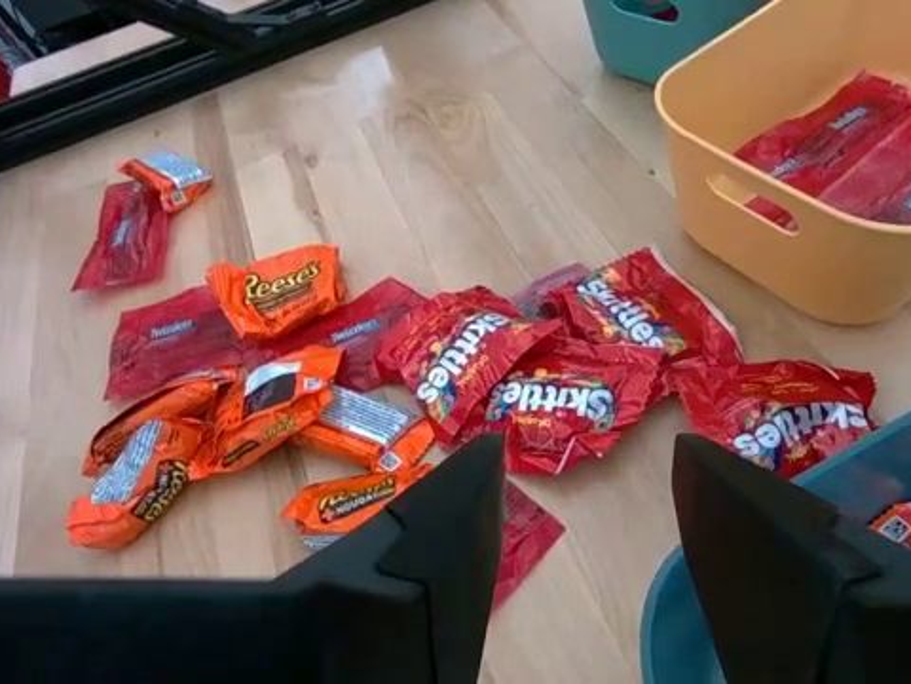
Going by the photo, to move the loose candy at x=492, y=380 to where the orange bin at x=836, y=266 is, would you go right or left? Format: JSON
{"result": "right"}
With the orange bin at x=836, y=266 as the fixed target, is the loose candy at x=492, y=380 moved down or up in the image? Format: JSON
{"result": "up"}
Picture the gripper moving 10 cm forward the way it points: would its fingertips end up short of the loose candy at x=492, y=380? Format: JSON
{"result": true}
